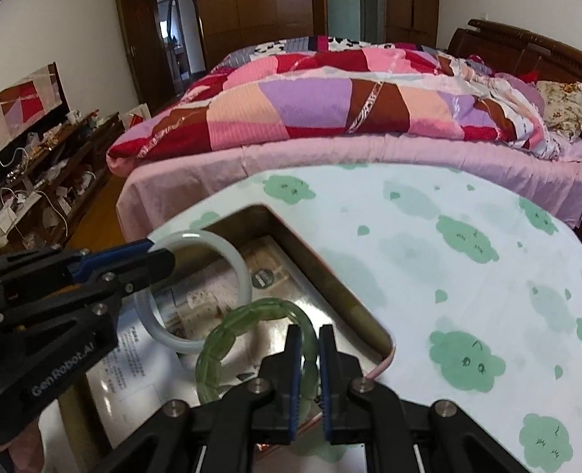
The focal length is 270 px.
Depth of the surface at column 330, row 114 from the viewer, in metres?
0.67 metres or so.
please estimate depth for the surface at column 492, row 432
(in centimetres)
Looks like 10 centimetres.
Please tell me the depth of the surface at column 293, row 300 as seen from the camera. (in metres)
The surface at column 293, row 300 sits about 0.19 metres away.
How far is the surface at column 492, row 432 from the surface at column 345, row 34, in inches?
approx 156 inches
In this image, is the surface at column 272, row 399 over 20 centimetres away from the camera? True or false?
false
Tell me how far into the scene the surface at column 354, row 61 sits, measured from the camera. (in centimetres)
It's 83 centimetres away.
